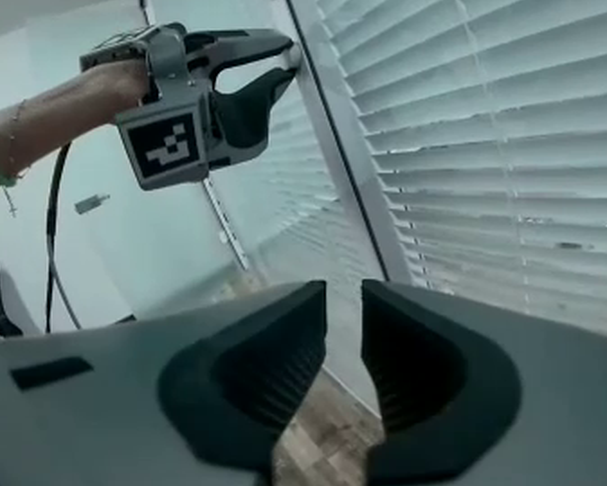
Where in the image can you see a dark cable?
(51, 233)

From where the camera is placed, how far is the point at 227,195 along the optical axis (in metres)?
1.158

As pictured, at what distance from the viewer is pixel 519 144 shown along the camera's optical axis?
136 millimetres

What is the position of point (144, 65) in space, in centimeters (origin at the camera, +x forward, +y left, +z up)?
(19.1, 14.7, 14.4)

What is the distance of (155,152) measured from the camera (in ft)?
0.637

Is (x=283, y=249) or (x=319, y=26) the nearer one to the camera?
(x=319, y=26)

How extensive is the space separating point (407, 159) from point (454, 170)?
4.8 centimetres

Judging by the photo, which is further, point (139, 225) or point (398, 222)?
point (139, 225)

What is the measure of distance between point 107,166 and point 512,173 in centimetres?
259.3

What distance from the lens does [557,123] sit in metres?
0.108

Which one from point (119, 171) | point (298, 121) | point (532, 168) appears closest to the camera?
point (532, 168)

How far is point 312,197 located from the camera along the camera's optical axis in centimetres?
45.0

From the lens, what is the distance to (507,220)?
177 millimetres

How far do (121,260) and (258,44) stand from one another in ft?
8.396

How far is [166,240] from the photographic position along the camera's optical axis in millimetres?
2367

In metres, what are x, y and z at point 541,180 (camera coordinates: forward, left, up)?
(0.138, -0.156, 0.030)

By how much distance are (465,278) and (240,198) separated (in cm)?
83.9

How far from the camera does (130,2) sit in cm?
159.3
